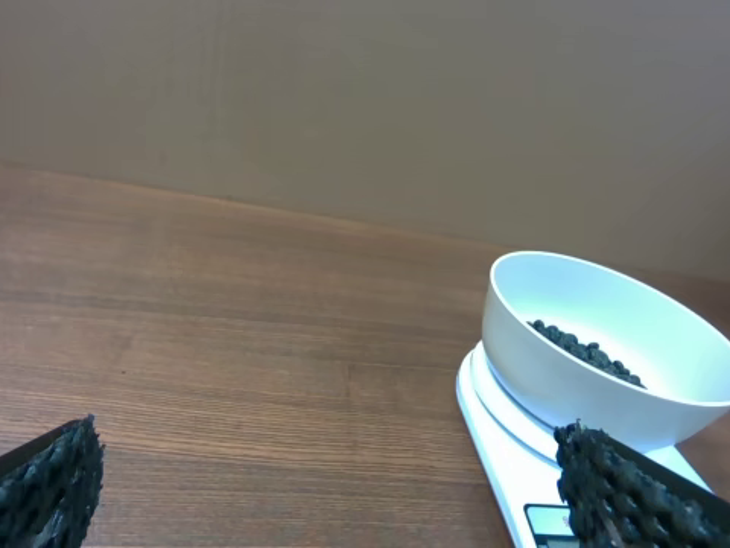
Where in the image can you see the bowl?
[645, 382]

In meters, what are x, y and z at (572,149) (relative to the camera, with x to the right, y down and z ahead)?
(0.258, -0.155, 0.627)

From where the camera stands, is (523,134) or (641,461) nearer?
(641,461)

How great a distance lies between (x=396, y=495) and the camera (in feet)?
0.96

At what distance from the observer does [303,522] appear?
0.26 m

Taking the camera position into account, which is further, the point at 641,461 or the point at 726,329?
the point at 726,329

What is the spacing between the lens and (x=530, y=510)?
0.917 feet

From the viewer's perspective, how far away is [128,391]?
306 mm

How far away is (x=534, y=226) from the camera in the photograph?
67.6 centimetres

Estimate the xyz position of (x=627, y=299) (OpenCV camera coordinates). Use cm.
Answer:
(20.6, 2.0, 39.7)

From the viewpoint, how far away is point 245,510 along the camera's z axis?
25.9 centimetres

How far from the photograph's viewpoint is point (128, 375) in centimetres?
31.9

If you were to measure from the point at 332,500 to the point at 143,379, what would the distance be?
14.6 cm

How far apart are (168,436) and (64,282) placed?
7.09 inches

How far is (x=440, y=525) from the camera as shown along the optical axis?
283 mm

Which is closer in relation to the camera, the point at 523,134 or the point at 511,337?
the point at 511,337

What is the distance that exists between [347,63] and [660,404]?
441 millimetres

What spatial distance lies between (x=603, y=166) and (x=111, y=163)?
23.80 inches
